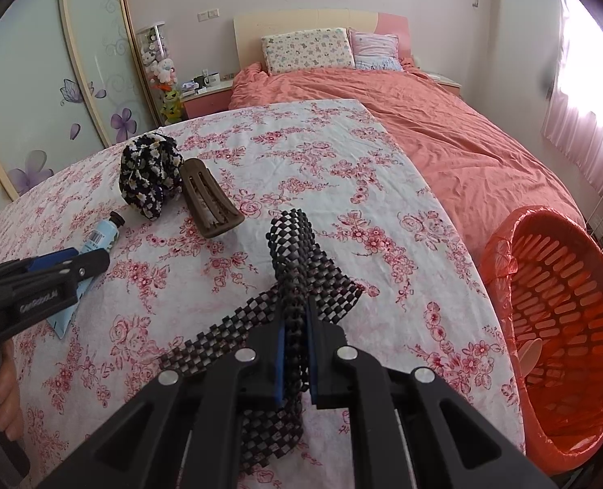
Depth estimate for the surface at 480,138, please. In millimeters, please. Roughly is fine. approx. 815 mm
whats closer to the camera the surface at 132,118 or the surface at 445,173 the surface at 445,173
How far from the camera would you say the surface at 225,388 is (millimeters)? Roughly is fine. approx. 58 mm
